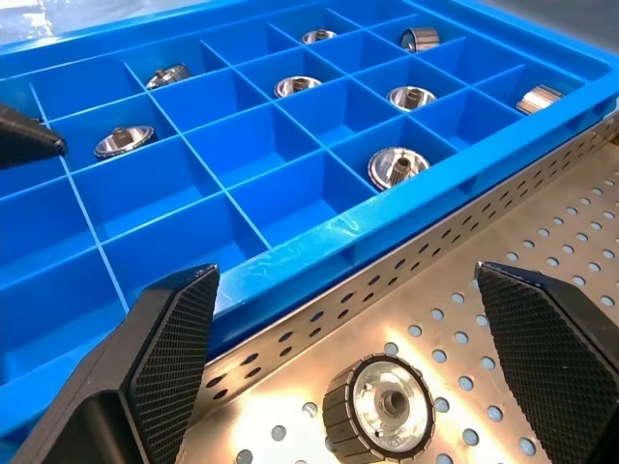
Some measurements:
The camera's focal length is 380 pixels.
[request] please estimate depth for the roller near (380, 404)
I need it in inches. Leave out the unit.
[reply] 5.4
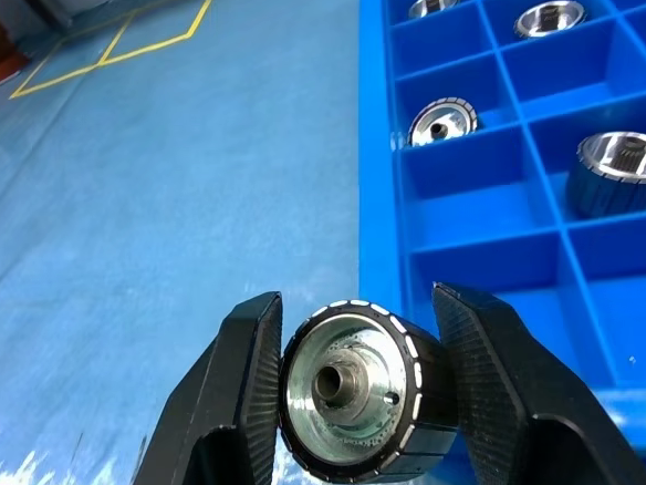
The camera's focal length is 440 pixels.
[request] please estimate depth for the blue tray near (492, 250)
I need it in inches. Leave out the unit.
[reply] 6.0
